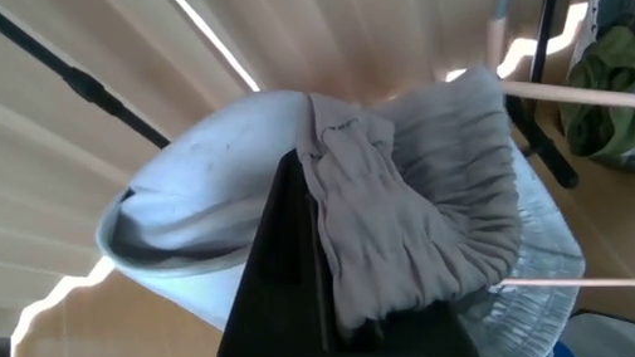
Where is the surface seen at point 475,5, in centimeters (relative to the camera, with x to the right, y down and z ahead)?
(38.8, -42.6, 103.8)

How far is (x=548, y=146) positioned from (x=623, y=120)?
0.44 m

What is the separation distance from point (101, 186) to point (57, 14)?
516 millimetres

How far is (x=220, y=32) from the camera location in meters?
0.80

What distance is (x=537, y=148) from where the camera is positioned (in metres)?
1.14

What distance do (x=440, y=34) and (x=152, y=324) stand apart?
126.9 cm

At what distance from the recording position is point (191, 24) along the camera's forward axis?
75.4 cm

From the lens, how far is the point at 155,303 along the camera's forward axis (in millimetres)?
1393

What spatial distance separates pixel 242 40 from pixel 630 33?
690 mm

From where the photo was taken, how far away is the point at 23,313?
1543 millimetres

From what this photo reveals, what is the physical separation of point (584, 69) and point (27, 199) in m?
1.24

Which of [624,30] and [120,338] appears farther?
[120,338]

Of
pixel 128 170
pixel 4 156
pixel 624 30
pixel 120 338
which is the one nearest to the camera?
pixel 624 30

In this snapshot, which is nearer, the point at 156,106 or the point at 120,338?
the point at 156,106

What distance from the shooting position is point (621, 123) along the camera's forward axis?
0.71 meters

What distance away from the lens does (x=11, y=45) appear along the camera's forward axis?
684 mm

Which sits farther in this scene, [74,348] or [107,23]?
[74,348]

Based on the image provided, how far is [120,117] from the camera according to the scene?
656 mm

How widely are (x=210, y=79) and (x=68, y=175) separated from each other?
1.457 feet

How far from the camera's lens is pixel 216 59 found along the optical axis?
84.8 cm

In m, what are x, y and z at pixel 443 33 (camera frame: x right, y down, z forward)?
(0.324, -0.378, 1.091)

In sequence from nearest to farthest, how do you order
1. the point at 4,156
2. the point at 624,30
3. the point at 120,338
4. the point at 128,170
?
the point at 624,30 < the point at 4,156 < the point at 128,170 < the point at 120,338

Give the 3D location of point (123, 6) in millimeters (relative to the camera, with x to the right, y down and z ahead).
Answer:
(-355, -316, 734)
